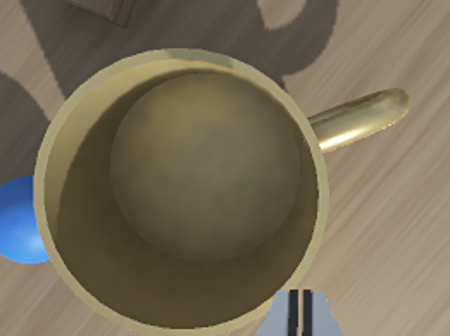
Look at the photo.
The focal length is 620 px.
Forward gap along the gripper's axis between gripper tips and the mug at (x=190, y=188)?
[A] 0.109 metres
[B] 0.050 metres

A

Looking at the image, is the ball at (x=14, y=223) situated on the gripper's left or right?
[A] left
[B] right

A

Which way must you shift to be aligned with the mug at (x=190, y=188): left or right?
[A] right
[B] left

B

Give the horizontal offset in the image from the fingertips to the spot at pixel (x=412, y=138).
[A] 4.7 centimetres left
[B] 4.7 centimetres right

B

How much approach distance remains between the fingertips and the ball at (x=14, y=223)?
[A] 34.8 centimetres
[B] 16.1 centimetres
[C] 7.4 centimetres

C

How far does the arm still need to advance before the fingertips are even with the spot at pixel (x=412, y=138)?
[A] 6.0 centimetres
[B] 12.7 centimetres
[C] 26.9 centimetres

B

